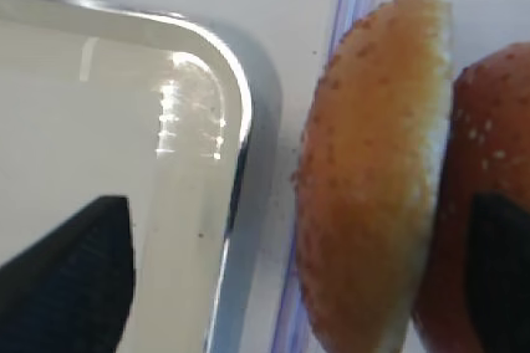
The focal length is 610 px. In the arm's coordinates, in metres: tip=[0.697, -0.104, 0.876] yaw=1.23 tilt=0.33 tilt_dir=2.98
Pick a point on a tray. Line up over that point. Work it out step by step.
Tray: at (45, 103)
Where the gripper would land: (300, 233)
Error right in the image ~ -0.092 m
Error up in the image ~ 0.022 m
Image right, in the arm's axes = (cos(yaw), sin(yaw)) = (cos(1.23), sin(1.23)) = (0.334, 0.942)
Image up, in the arm's axes = (-sin(yaw), cos(yaw)) = (-0.942, 0.334)
Move = error right * image right + error up * image up = -0.092 * (0.334, 0.942) + 0.022 * (-0.942, 0.334) = (-0.051, -0.079) m
New position = tip + move = (0.697, -0.104) + (-0.051, -0.079) = (0.646, -0.183) m
Distance to move = sqrt((-0.051)**2 + (-0.079)**2) = 0.094 m
Lined up before moving (within 0.02 m)? 0.094 >= 0.02, so no
